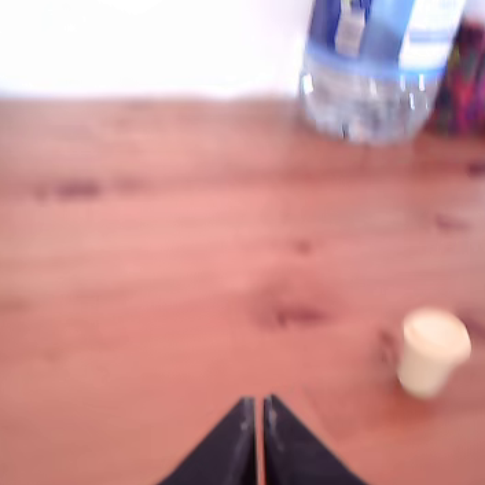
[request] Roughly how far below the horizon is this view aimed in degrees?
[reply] 32
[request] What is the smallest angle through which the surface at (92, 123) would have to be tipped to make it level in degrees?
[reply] 0
